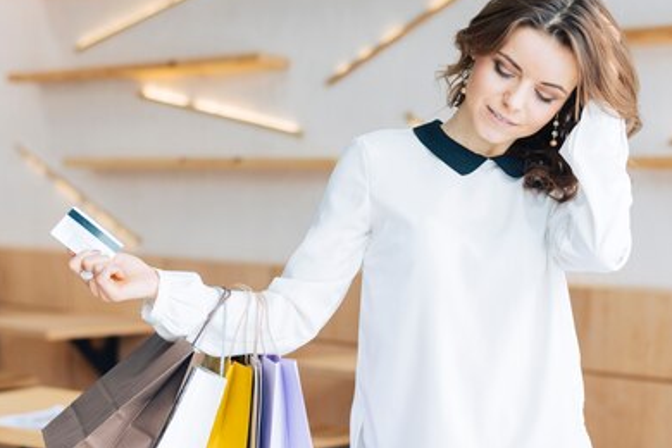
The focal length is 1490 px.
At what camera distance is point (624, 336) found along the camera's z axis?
176 inches

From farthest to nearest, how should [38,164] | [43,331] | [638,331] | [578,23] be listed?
[38,164] > [43,331] > [638,331] > [578,23]

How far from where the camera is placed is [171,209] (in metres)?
6.02

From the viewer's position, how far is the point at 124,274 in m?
1.66

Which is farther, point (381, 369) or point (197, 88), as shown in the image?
point (197, 88)

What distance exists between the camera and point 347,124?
209 inches

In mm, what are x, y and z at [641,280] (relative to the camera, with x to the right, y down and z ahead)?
(927, 170, 4491)

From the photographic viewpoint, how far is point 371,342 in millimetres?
1717

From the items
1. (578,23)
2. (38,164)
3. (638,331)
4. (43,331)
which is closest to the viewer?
(578,23)

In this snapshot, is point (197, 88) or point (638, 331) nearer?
point (638, 331)

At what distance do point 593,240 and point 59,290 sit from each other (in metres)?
4.98

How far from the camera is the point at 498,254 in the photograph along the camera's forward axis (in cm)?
170

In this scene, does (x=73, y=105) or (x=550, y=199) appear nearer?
(x=550, y=199)

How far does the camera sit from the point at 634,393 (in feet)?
14.6

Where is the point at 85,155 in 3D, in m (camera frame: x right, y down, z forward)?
(-1.08, -0.29, 6.42)

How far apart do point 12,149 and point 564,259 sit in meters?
5.33

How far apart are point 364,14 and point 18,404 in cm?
217

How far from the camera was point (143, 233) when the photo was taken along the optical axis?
6.15m

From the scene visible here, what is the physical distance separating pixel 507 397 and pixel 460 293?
5.0 inches

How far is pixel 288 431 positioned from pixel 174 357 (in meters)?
0.16

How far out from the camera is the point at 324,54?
539 cm

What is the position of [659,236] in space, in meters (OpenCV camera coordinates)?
(0.97, 0.04, 4.45)

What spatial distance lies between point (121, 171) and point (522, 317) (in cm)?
468
